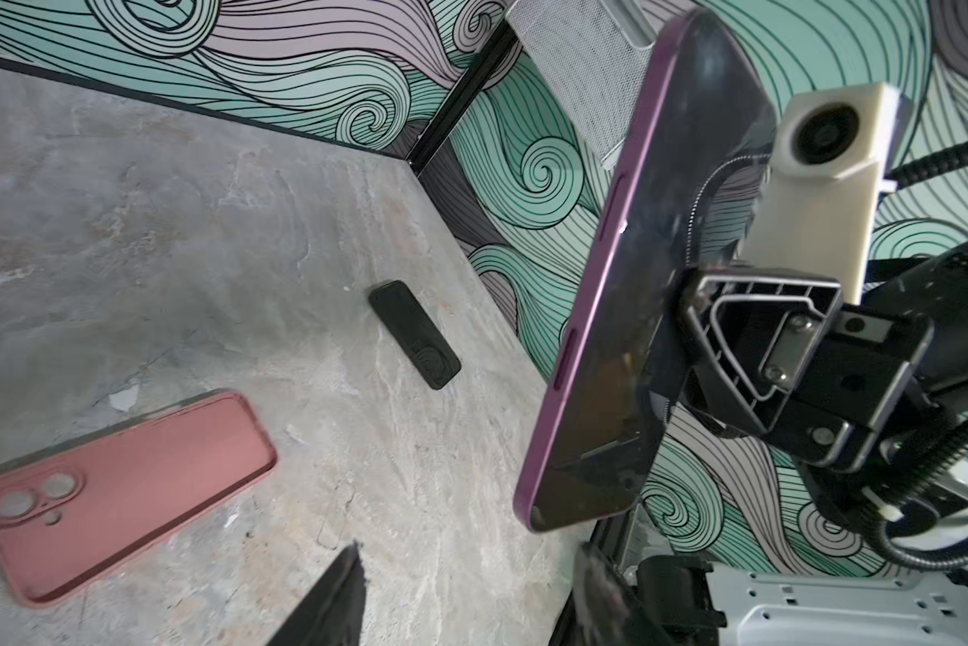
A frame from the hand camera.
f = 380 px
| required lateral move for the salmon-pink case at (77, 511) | Left |
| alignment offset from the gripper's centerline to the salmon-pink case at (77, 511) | 0.236 m to the left / 0.100 m down |
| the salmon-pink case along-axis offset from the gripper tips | 0.104 m |
